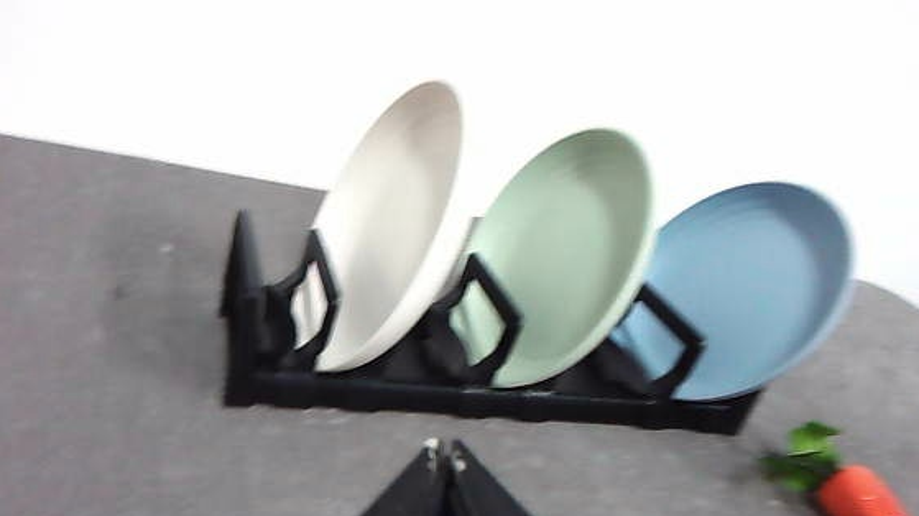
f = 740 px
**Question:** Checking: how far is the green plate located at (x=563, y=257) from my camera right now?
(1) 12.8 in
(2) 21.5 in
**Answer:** (2) 21.5 in

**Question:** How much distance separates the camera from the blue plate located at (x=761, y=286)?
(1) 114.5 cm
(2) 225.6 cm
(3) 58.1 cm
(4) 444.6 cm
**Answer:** (3) 58.1 cm

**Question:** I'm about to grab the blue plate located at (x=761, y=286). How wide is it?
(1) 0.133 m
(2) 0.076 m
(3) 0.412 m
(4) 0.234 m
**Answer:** (1) 0.133 m

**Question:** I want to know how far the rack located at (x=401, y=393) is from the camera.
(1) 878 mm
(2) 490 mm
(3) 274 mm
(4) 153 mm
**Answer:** (2) 490 mm

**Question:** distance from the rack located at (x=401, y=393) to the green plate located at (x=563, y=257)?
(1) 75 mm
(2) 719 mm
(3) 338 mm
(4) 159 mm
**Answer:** (4) 159 mm

